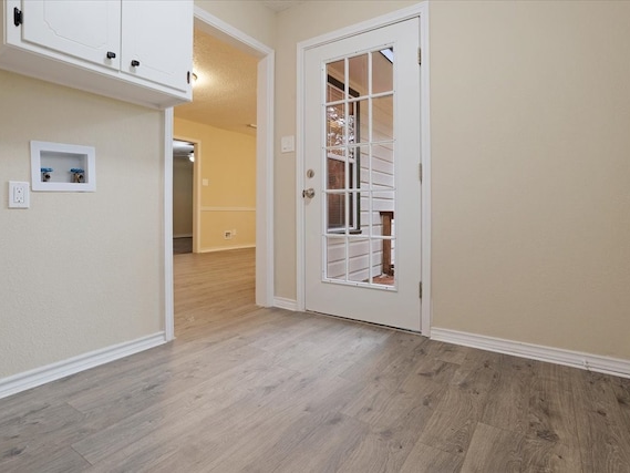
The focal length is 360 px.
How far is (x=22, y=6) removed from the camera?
132 centimetres

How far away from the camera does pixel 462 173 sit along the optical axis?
207 cm

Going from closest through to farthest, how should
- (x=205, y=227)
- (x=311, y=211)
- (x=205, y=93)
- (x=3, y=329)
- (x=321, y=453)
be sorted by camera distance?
1. (x=321, y=453)
2. (x=3, y=329)
3. (x=311, y=211)
4. (x=205, y=93)
5. (x=205, y=227)

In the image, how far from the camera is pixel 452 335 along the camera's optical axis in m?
2.13

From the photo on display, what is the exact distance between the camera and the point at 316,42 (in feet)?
8.72

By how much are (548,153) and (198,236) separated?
5963 millimetres

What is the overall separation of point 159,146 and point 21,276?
3.04 feet

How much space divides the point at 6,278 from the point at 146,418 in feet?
2.82

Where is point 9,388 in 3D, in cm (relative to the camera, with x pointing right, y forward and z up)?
(-128, 156, -64)

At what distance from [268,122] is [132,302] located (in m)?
1.66

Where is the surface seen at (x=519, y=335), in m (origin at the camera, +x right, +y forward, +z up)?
(1.12, 1.92, -0.54)

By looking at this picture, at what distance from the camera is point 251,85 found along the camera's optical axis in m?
4.74

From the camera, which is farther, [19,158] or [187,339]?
[187,339]

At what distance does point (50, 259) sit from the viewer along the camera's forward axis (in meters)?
1.69

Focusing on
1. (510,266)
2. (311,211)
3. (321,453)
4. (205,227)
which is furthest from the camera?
(205,227)

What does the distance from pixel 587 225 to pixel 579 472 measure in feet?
3.85

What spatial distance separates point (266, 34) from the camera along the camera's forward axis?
2.81 m

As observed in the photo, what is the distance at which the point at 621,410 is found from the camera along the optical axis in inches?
53.9

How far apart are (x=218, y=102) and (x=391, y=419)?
5.15 m

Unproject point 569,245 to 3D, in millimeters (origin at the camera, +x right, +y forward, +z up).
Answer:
(1295, 1787, -45)

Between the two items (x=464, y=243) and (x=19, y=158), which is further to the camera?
(x=464, y=243)

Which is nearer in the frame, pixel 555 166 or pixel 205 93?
pixel 555 166

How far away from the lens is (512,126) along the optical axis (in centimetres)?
192
